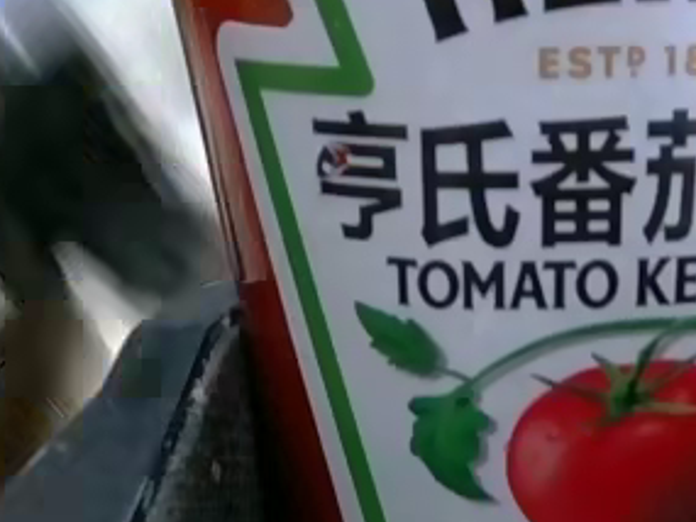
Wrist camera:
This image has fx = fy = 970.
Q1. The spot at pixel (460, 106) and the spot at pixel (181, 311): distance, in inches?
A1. 1.4 in.

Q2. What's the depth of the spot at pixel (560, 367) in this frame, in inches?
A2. 2.5 in.

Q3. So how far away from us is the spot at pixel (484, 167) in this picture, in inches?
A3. 2.4 in.

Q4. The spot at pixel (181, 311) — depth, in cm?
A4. 8.3 cm.

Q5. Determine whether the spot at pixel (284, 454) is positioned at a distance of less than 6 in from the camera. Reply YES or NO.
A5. YES.

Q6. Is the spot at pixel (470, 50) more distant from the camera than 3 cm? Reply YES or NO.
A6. YES.

